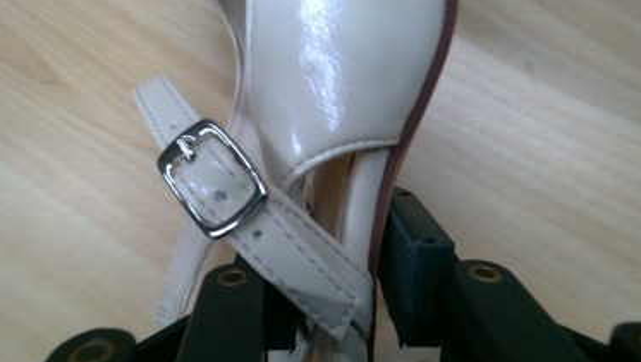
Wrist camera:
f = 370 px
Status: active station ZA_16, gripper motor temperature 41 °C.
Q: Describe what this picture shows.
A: A glossy off-white shoe with a buckled strap is seen close up between dark gripper fingers, above a light wood-grain surface.
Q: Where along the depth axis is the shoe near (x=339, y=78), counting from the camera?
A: roughly 7.5 centimetres
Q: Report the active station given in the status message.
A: ZA_16
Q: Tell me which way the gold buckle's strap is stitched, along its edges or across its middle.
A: The buckle is silver rather than gold, and its strap is stitched along its edges.
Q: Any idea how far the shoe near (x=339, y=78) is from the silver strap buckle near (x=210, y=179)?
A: roughly 3.3 centimetres
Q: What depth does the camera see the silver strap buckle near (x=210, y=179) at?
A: roughly 7.4 centimetres
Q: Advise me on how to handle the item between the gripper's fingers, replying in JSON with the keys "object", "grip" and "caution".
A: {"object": "shoe", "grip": "hold it gently but firmly by its sides", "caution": "avoid scuffing the glossy surface or snagging the loose strap"}
